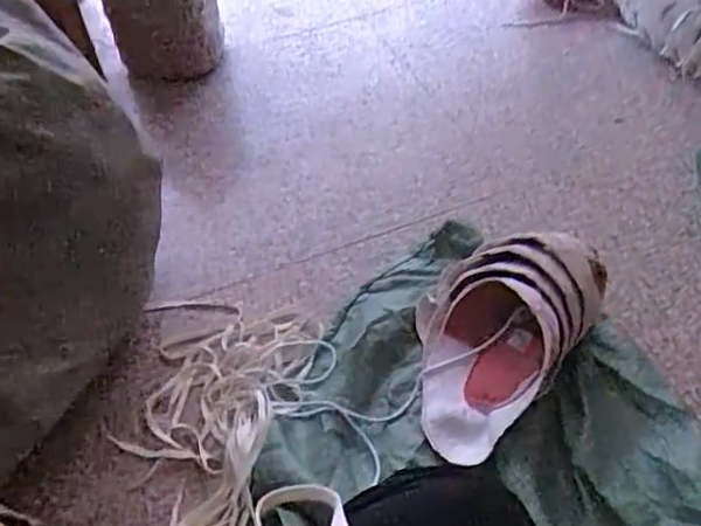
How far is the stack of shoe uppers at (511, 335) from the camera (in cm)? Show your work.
Edges: (590, 245), (425, 435)
True size ≈ 30.7 cm
Size in pixels = √((590 − 425)² + (435 − 245)²) = 252 px
Focal length ≈ 680 px
Depth = focal length × true size ÷ size in pixels = 680 × 30.7 ÷ 252 = 82.8 cm
